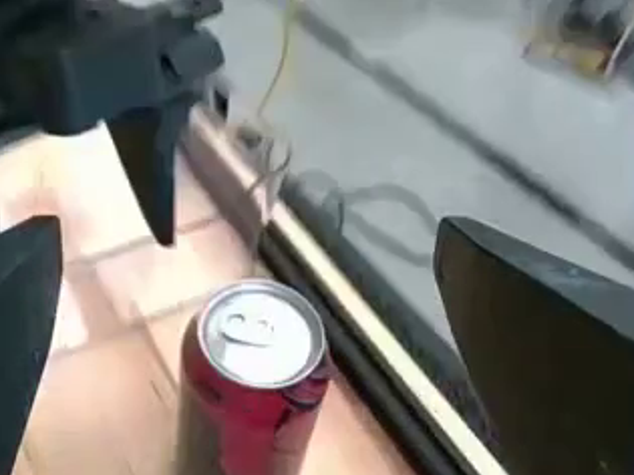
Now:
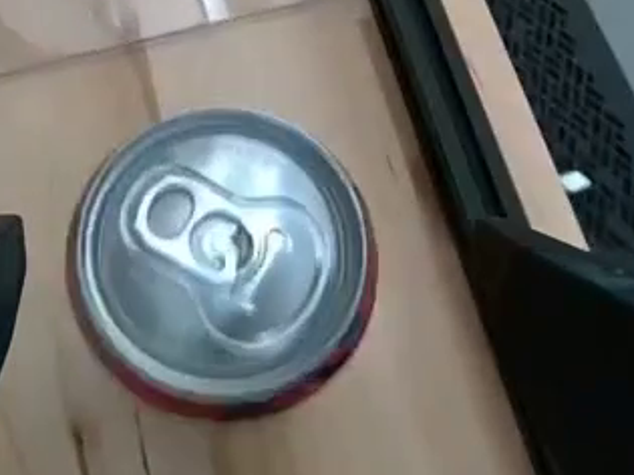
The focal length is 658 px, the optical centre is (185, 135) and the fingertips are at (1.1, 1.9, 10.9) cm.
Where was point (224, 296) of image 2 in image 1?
[264, 350]
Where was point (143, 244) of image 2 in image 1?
[224, 336]
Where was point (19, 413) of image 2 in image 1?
out of view
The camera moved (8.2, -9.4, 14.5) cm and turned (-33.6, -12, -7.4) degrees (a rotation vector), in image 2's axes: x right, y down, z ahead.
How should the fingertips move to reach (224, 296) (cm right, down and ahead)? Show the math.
In image 1: (264, 350)
Lens distortion: small
Corrected for the turn = (264, 350) rotated by (33.6, 12, 7.4) degrees = (406, -29)
Shift in y = -29 − 296 = -325 px
Pixels from centre = -29 − 135 = -164 px
Depth = (focal length × move down − pixels from centre × move ahead) / shift = (658 × (-9.4) − (-164) × 14.5) / (-325) = (-6185.2 − (-2378)) / (-325) = -3807.2 / (-325) = 11.7 cm
Right of the camera = (x − centre x) × depth / focal length = (224 − 185) × 11.7 / 658 = 0.7 cm
Down from the camera = (y − centre y) × depth / focal length = (296 − 135) × 11.7 / 658 = 2.9 cm
From the fingertips = (right, down, depth) − fingertips = (0.7, 2.9, 11.7) − (1.1, 1.9, 10.9) = (-0.4, 1.0, 0.8) cm
Between the fingers? maybe
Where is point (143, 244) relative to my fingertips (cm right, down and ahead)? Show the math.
In image 1: (224, 336)
Lens distortion: small
Corrected for the turn = (224, 336) rotated by (33.6, 12, 7.4) degrees = (368, -48)
Shift in y = -48 − 244 = -292 px
Pixels from centre = -48 − 135 = -183 px
Depth = (focal length × move down − pixels from centre × move ahead) / shift = (658 × (-9.4) − (-183) × 14.5) / (-292) = (-6185.2 − (-2653.5)) / (-292) = -3531.7 / (-292) = 12.1 cm
Right of the camera = (x − centre x) × depth / focal length = (143 − 185) × 12.1 / 658 = -0.8 cm
Down from the camera = (y − centre y) × depth / focal length = (244 − 135) × 12.1 / 658 = 2.0 cm
From the fingertips = (right, down, depth) − fingertips = (-0.8, 2.0, 12.1) − (1.1, 1.9, 10.9) = (-1.9, 0.1, 1.2) cm
Between the fingers? maybe
